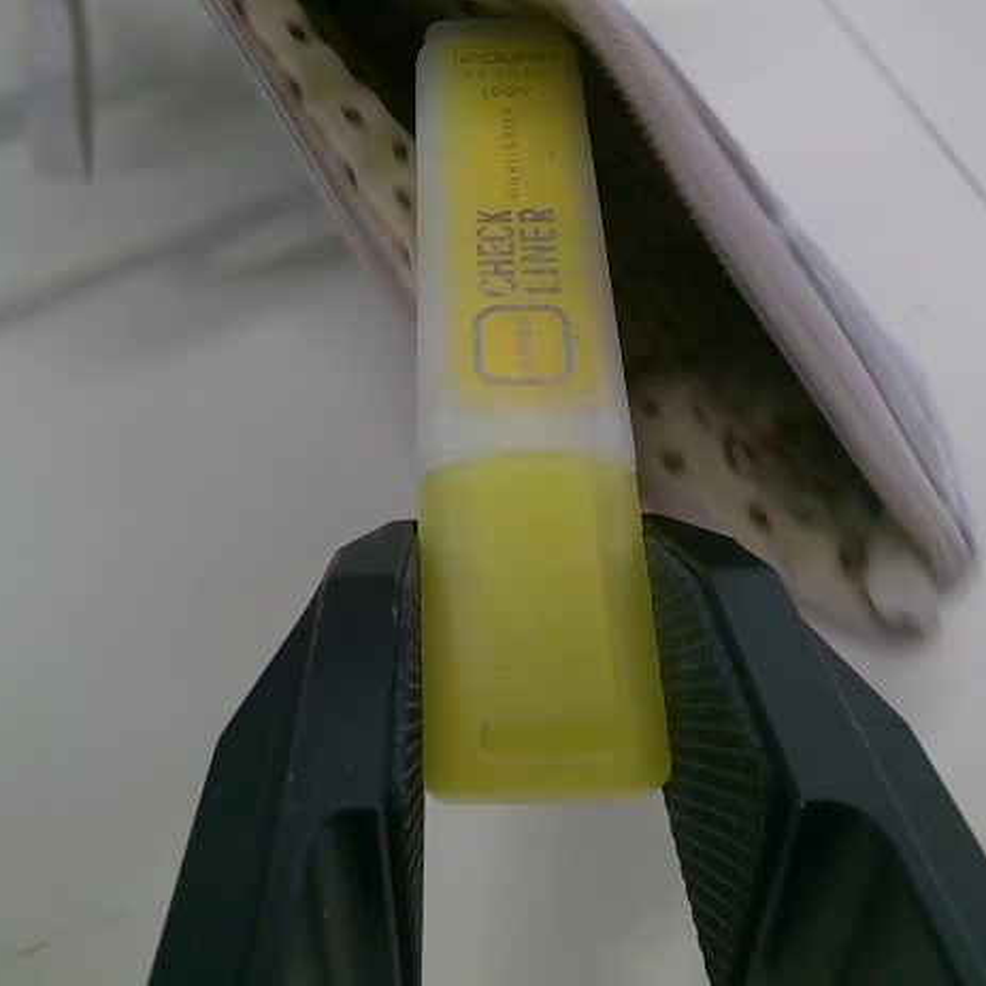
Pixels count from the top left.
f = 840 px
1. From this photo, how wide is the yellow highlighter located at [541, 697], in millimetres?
Around 24 mm, I'd say.
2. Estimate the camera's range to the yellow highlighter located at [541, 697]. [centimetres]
8 cm from the camera.
